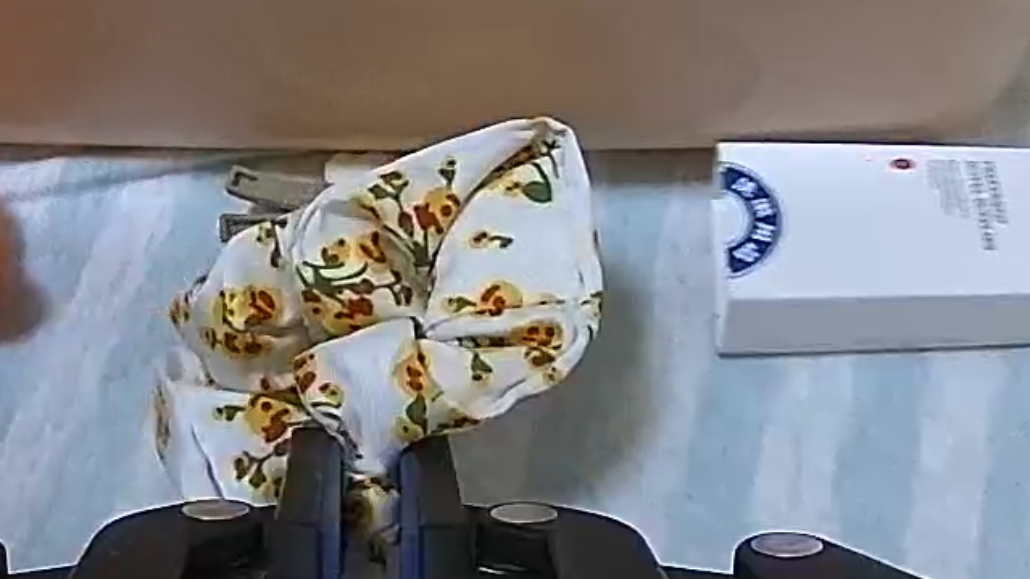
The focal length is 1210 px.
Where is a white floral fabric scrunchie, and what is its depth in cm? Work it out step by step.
Pixel: (403, 302)
Edge pixels: (201, 464), (577, 140)
Size in pixels = √((577 − 201)² + (464 − 140)²) = 496 px
Real size ≈ 6.0 cm
Distance from the camera = focal length × real size ÷ size in pixels = 1210 × 6.0 ÷ 496 = 14.6 cm
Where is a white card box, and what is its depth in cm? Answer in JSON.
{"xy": [887, 245], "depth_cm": 18.2}
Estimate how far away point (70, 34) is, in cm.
19.9
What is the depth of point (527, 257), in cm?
14.0
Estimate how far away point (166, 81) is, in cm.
20.6
